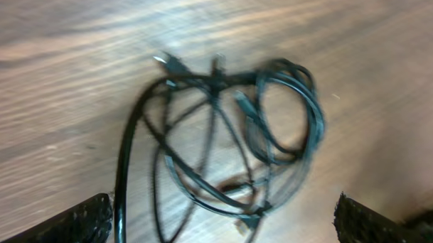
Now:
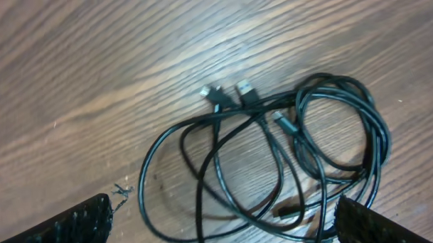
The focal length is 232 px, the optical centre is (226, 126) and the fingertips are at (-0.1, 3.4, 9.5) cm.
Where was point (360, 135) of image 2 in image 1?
[301, 123]
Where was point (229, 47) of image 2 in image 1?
[191, 14]
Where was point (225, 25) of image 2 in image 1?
out of view
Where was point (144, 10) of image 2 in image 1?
out of view
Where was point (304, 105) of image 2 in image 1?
[265, 89]
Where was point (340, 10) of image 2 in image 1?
[303, 2]
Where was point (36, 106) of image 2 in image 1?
out of view
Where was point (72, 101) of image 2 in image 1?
out of view
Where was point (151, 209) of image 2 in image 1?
[83, 183]
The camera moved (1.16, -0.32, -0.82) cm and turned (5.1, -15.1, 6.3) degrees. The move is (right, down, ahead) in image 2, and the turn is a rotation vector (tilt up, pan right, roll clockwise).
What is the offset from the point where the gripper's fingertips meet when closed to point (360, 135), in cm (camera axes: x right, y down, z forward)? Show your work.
In image 1: (301, 123)
Lens distortion: small
With the camera's turn undone = (301, 123) rotated by (-5.1, 15.1, -6.3) degrees = (377, 132)
Disparity in x = 377 - 360 = 17 px
Pixels from centre = 377 - 226 = 151 px
Depth = (focal length * move right - pixels from centre * move ahead) / disparity = (232 * 1.16 - 151 * (-0.82)) / 17 = (269.12 - (-123.82)) / 17 = 392.94 / 17 = 23.1 cm
Right of the camera = (x - centre x) * depth / focal length = (360 - 226) * 23.1 / 232 = 13.3 cm
Down from the camera = (y - centre y) * depth / focal length = (135 - 126) * 23.1 / 232 = 0.9 cm
Offset = (right, down, depth) - fingertips = (13.3, 0.9, 23.1) - (-0.1, 3.4, 9.5) = (13.4, -2.5, 13.6) cm
Between the fingers? no
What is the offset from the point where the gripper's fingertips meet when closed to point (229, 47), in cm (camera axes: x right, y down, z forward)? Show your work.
In image 1: (191, 14)
Lens distortion: small
With the camera's turn undone = (191, 14) rotated by (-5.1, 15.1, -6.3) degrees = (242, 41)
Disparity in x = 242 - 229 = 13 px
Pixels from centre = 242 - 226 = 16 px
Depth = (focal length * move right - pixels from centre * move ahead) / disparity = (232 * 1.16 - 16 * (-0.82)) / 13 = (269.12 - (-13.12)) / 13 = 282.24 / 13 = 21.7 cm
Right of the camera = (x - centre x) * depth / focal length = (229 - 226) * 21.7 / 232 = 0.3 cm
Down from the camera = (y - centre y) * depth / focal length = (47 - 126) * 21.7 / 232 = -7.4 cm
Offset = (right, down, depth) - fingertips = (0.3, -7.4, 21.7) - (-0.1, 3.4, 9.5) = (0.4, -10.8, 12.2) cm
Between the fingers? no
